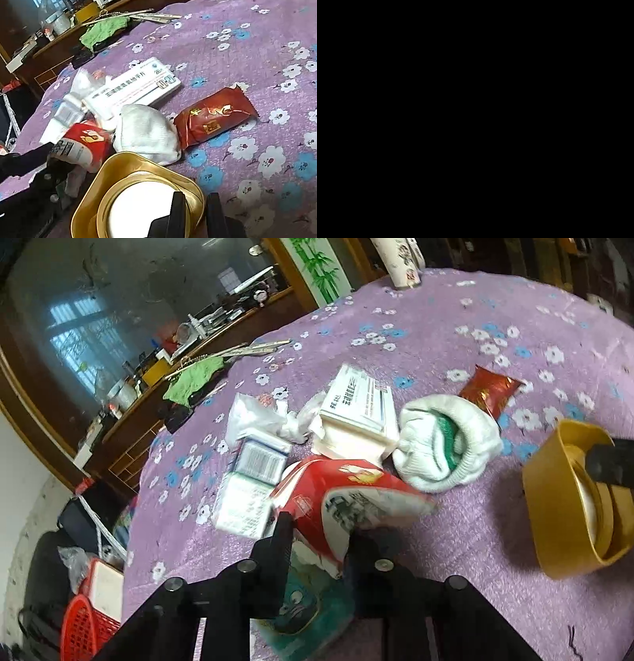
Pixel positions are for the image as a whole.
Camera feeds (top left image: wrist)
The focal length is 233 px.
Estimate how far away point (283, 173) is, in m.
0.157
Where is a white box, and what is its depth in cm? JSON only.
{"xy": [135, 89], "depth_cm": 25.2}
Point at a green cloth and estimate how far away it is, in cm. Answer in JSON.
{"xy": [105, 28], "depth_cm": 55.3}
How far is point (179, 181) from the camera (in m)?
0.139
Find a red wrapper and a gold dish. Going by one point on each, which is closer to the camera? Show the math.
Red wrapper: at (215, 115), depth ~ 18.9 cm
Gold dish: at (89, 218), depth ~ 13.4 cm
Comparison: 13.4 < 18.9
Closer: gold dish
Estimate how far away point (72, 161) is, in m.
0.190
